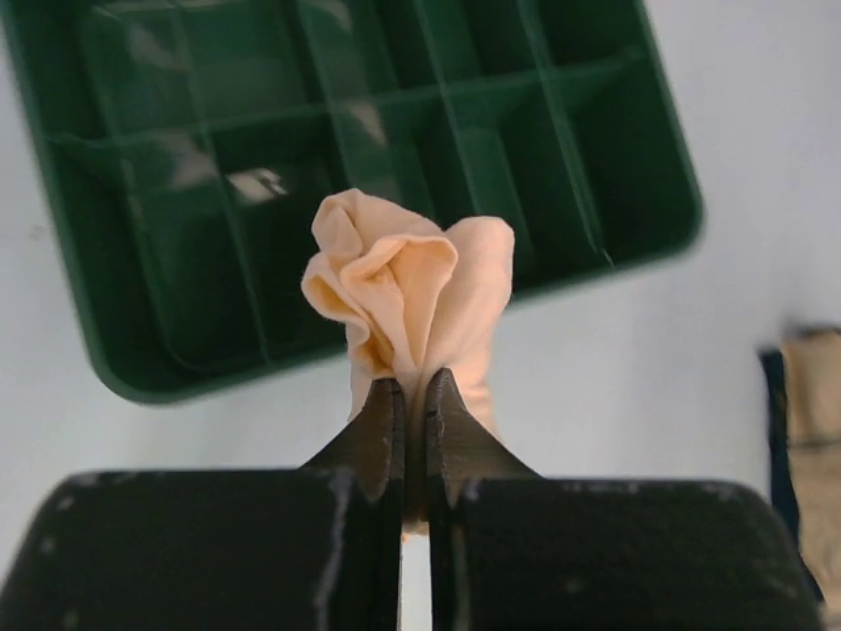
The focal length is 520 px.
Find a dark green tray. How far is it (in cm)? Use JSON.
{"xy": [199, 197], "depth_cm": 29.1}
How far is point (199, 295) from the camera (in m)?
0.286
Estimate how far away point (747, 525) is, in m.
0.033
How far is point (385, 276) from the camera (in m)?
0.132
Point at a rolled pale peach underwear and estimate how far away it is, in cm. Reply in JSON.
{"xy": [404, 281], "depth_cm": 13.4}
